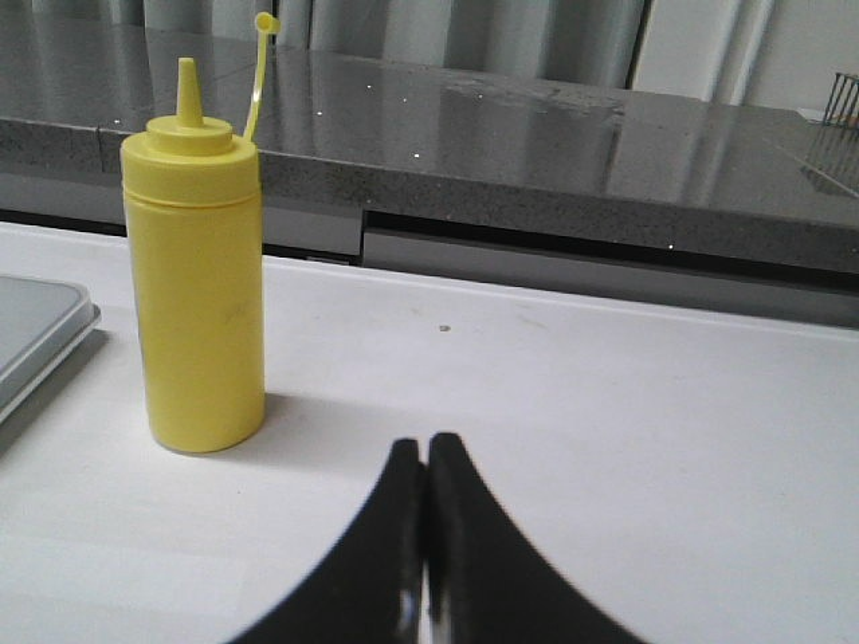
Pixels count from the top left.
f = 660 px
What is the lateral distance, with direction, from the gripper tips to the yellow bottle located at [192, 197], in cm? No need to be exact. left: 11 cm
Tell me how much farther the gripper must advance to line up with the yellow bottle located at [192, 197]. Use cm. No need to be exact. approx. 19 cm
